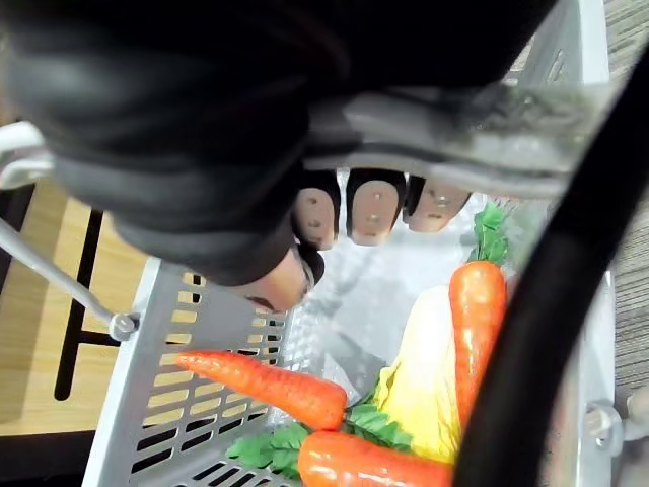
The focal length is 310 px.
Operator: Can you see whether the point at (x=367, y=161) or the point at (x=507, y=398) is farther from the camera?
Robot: the point at (x=507, y=398)
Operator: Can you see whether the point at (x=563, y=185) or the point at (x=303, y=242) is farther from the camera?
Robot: the point at (x=303, y=242)
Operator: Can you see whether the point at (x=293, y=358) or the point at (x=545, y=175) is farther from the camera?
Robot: the point at (x=293, y=358)
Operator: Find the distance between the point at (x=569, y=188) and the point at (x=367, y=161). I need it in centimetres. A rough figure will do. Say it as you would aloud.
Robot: five centimetres
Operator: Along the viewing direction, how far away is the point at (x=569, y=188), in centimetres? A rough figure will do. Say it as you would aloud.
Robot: seven centimetres
